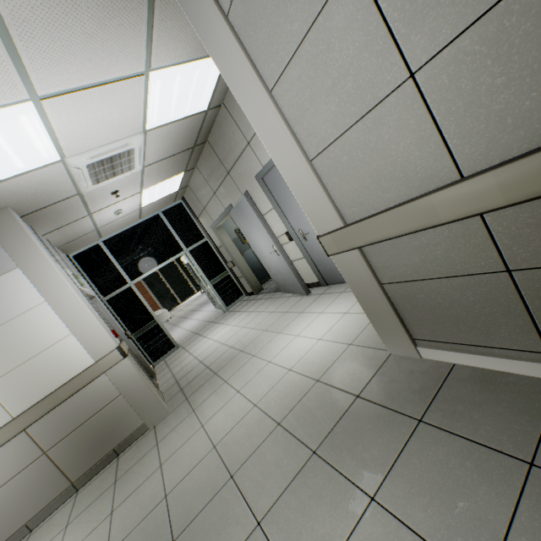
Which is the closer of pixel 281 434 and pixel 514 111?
pixel 514 111

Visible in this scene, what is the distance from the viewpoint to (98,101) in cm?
261

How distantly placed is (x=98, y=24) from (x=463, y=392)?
11.4ft

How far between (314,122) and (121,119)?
101 inches

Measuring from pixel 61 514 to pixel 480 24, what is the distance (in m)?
5.05

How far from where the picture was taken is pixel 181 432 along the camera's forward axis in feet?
10.0

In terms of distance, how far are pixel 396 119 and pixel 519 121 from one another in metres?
0.45

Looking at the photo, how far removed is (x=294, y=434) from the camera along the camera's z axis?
2.04 m

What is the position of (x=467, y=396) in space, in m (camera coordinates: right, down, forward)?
(1.12, 0.72, 1.54)

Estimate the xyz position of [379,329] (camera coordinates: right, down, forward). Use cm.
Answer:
(87, 47, 215)

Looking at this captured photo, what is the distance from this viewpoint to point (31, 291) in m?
3.28

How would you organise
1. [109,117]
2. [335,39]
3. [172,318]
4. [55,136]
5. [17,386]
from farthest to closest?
[172,318]
[17,386]
[109,117]
[55,136]
[335,39]

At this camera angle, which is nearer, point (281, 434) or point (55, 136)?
point (281, 434)

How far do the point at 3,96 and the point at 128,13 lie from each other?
3.68 ft

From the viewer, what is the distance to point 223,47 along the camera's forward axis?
1734 mm

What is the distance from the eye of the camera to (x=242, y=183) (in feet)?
15.9

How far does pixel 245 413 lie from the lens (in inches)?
105

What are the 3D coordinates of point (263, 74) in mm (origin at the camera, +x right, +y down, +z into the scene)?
(-44, -1205, 1665)

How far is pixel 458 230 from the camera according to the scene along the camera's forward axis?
133cm

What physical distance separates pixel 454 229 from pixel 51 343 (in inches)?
167

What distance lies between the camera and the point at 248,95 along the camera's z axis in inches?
71.1

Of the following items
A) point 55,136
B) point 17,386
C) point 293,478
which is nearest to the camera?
point 293,478

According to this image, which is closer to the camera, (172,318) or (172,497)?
(172,497)
